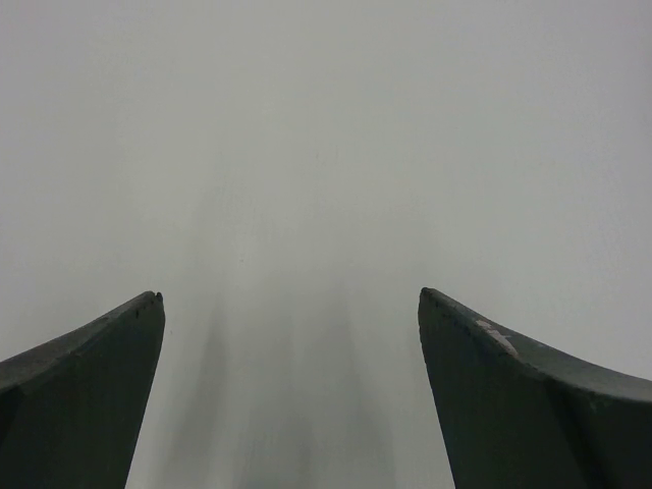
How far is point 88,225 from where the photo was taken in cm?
22.8

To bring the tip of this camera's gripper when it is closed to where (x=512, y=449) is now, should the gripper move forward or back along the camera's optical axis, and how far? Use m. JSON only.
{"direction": "back", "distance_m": 0.060}

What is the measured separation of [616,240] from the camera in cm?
24.5

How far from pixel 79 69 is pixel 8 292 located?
0.542 ft

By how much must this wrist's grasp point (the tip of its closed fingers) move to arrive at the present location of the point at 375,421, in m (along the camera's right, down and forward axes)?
(0.033, 0.057, 0.042)

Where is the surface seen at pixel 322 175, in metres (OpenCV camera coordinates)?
(-0.003, -0.040, 0.255)

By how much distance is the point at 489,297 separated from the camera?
0.223 m

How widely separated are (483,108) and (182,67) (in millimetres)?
202

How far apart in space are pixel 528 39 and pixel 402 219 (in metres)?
0.192

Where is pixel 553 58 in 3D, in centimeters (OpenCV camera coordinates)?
(15.9, -13.1, 31.9)

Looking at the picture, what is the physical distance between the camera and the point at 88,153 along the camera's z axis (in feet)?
0.828

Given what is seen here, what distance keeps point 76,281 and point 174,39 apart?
0.633 ft

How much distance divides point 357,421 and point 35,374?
142mm

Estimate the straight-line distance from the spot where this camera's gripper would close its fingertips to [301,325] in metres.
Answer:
0.064

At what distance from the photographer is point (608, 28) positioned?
0.340 m

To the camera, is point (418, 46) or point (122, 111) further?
point (418, 46)

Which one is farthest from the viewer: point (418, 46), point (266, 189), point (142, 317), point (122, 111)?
point (418, 46)

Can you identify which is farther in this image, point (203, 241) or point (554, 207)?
point (554, 207)

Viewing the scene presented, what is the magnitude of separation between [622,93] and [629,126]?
3.1 centimetres

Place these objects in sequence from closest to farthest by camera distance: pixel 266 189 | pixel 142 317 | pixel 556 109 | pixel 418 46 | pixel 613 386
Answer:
1. pixel 613 386
2. pixel 142 317
3. pixel 266 189
4. pixel 556 109
5. pixel 418 46

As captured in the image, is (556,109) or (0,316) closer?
(0,316)

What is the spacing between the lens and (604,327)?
219 millimetres

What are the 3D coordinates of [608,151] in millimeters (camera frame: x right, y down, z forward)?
(170, -57, 277)

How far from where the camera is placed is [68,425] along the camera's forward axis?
0.268 feet

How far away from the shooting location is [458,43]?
12.70 inches

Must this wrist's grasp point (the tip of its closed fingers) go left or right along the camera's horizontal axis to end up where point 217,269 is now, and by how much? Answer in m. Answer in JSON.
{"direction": "left", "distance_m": 0.043}

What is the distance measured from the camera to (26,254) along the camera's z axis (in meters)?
0.217
